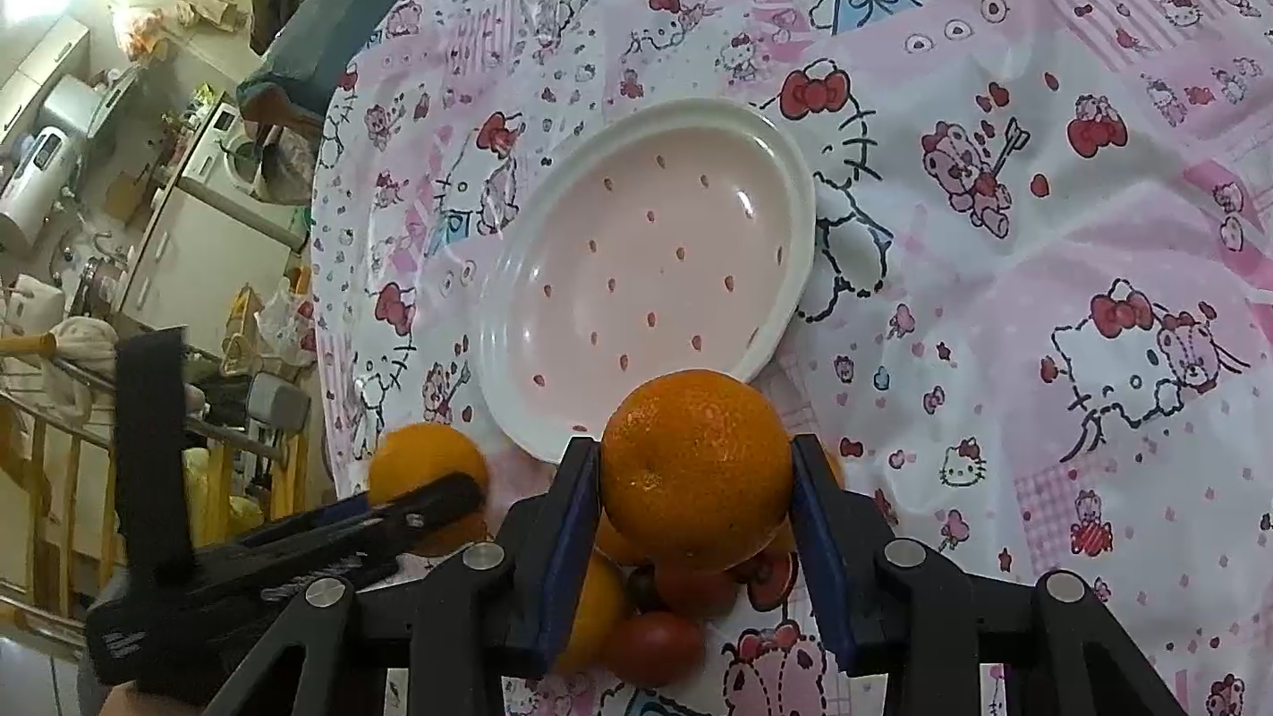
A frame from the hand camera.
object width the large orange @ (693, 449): 39 mm
